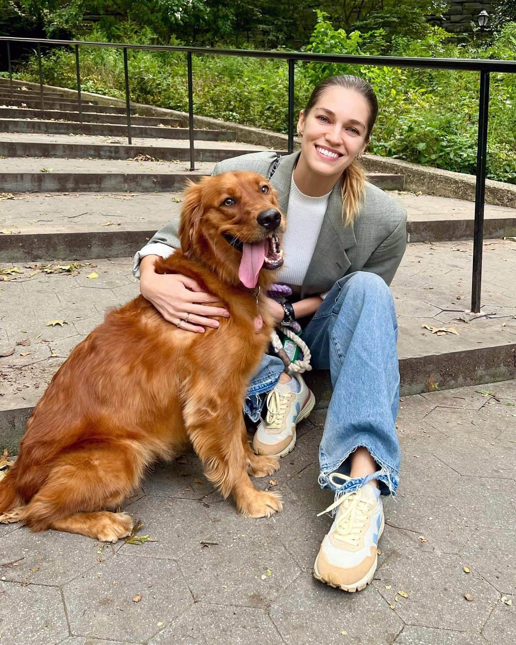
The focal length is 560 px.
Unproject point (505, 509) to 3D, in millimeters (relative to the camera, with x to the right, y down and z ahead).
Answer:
(969, 730, 2178)

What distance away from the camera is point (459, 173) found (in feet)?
23.3

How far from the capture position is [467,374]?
3.19 m

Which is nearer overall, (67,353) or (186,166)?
(67,353)

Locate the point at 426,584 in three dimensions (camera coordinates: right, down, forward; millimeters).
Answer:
(547, 848, 1804)

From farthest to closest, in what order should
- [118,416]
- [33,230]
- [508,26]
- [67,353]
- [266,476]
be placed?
[508,26] → [33,230] → [67,353] → [266,476] → [118,416]

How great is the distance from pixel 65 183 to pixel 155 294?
14.3 feet

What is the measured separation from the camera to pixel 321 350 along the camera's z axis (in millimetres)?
2719

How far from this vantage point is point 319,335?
264cm

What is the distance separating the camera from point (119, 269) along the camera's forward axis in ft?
14.0

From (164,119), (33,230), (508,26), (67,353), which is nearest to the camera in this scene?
(67,353)

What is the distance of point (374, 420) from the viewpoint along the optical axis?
203cm

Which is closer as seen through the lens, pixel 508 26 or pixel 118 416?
pixel 118 416

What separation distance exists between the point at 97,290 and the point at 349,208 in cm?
199

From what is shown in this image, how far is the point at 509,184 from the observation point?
21.8 ft

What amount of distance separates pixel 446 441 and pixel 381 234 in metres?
1.03

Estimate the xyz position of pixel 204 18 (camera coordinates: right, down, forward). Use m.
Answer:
(-1.60, -9.08, 16.61)

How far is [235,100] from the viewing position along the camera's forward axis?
35.4 ft

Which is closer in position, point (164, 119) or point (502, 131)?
point (502, 131)

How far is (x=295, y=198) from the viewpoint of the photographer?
8.50 ft

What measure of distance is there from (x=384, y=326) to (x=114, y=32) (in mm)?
17364

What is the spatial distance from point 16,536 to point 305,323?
157cm

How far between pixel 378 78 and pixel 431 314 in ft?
22.6
